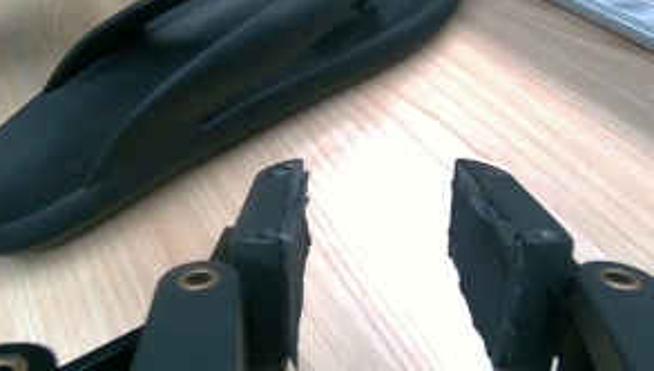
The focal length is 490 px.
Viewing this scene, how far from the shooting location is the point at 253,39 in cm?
20.6

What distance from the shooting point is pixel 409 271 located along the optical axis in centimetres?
19.2

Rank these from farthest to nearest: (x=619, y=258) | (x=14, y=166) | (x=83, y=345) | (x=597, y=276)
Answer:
1. (x=14, y=166)
2. (x=83, y=345)
3. (x=619, y=258)
4. (x=597, y=276)

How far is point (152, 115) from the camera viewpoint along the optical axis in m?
0.207

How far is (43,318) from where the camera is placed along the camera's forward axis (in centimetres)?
22.0

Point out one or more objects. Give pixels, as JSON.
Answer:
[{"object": "sandal", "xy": [204, 50]}]

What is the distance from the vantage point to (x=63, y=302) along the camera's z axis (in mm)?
221

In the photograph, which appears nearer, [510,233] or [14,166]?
[510,233]

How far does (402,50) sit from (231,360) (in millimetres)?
211

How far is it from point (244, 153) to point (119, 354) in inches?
7.14

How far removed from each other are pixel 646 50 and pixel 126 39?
26.2cm

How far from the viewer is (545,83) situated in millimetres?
224

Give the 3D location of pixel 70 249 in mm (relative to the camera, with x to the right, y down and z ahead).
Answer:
(-123, 31, 237)

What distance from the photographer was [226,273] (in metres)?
0.073

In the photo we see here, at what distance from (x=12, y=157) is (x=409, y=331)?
0.201 m

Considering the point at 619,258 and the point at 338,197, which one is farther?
the point at 338,197

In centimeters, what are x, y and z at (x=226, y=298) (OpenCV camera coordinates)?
(-1.4, 1.6, 6.8)

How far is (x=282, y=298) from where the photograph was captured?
7.7cm
